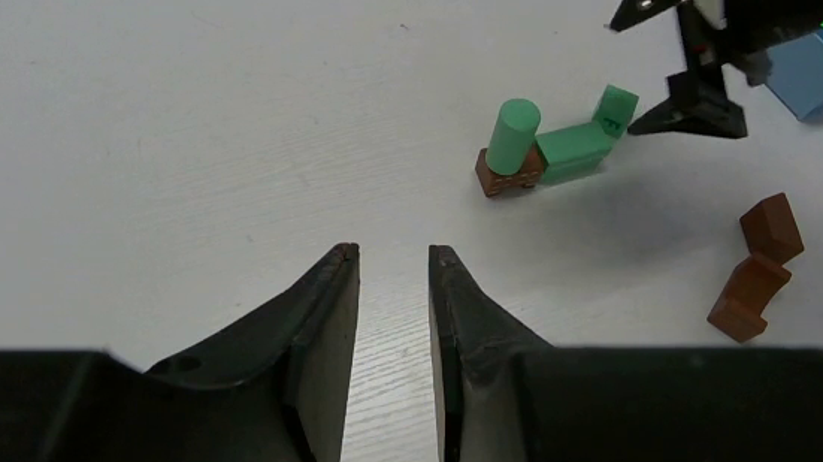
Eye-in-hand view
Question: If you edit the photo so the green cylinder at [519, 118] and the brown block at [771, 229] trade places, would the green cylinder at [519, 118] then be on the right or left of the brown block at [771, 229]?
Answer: right

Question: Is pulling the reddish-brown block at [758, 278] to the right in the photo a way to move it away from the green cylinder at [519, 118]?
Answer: yes

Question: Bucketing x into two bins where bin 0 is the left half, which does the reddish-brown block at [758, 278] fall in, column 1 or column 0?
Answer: column 1

